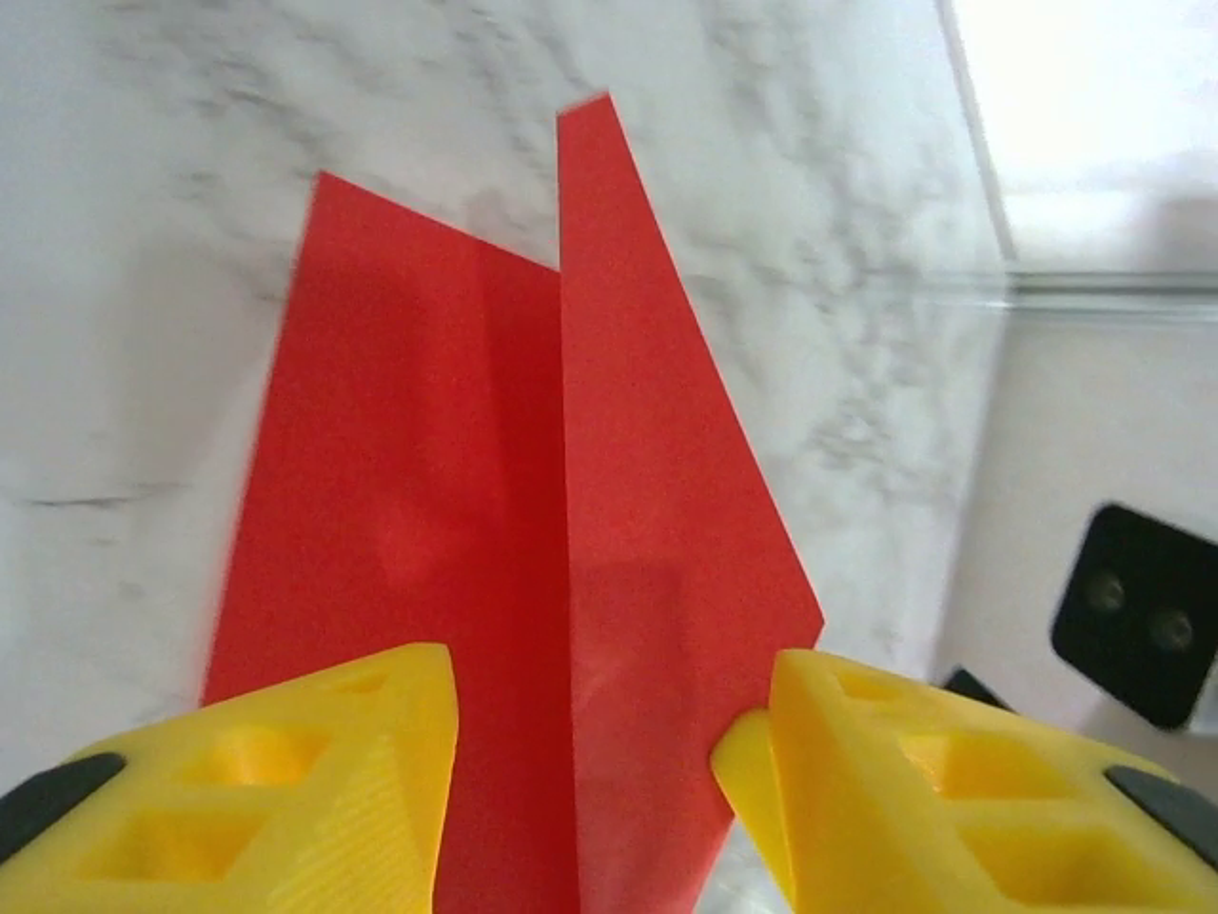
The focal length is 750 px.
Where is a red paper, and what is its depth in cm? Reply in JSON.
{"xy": [429, 480], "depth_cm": 16.7}
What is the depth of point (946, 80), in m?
0.440
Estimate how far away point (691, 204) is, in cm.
24.1
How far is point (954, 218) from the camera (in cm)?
49.4
